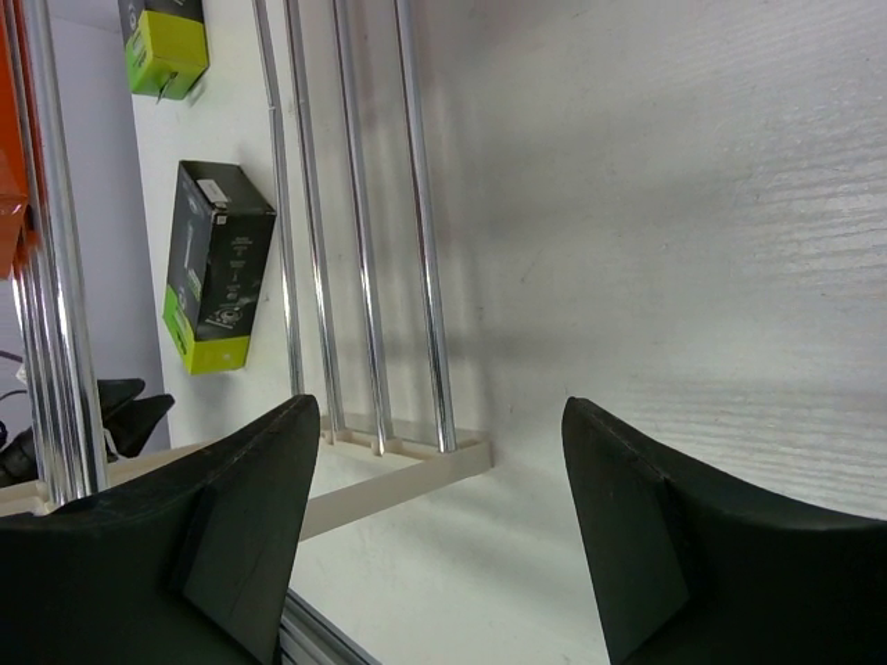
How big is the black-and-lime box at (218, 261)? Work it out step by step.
True span ≈ 20.0 cm
Edges: (207, 372), (229, 165)
Apparent span = sqrt((229 - 207)^2 + (372 - 165)^2) = 208 px
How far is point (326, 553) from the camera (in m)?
0.466
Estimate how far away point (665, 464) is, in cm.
9.3
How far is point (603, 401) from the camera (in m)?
0.243
